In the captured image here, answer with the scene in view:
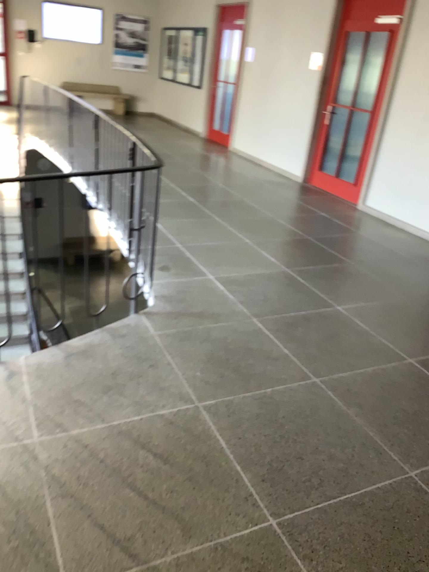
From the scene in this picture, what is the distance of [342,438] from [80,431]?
3.80 ft

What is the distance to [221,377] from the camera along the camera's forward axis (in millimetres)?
2508

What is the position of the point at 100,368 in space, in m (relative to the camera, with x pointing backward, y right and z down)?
(-2.46, -0.59, 0.43)

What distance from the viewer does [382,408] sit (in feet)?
7.91

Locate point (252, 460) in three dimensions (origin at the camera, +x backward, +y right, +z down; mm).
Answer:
(-2002, 154, 732)

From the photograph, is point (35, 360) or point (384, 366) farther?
point (384, 366)

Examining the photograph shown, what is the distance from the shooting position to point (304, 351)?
2.85 metres

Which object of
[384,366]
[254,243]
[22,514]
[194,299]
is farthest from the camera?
[254,243]

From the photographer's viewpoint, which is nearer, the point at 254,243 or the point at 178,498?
the point at 178,498

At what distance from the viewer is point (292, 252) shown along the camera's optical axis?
437 cm

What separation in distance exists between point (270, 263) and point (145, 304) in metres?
1.33

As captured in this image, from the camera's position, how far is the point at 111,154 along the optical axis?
4.31m

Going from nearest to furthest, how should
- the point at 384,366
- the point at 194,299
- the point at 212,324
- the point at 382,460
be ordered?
the point at 382,460
the point at 384,366
the point at 212,324
the point at 194,299

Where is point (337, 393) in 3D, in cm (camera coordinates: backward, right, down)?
(-250, 63, 57)

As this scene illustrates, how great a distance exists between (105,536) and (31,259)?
1318 mm

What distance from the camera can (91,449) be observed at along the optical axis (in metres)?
1.96

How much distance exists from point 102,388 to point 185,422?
45cm

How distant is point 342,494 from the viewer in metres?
1.89

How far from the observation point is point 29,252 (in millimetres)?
2326

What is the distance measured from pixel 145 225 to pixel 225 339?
0.88m

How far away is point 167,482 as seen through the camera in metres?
1.85

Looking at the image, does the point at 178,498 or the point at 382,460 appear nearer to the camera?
the point at 178,498

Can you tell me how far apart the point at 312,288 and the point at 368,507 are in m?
2.03
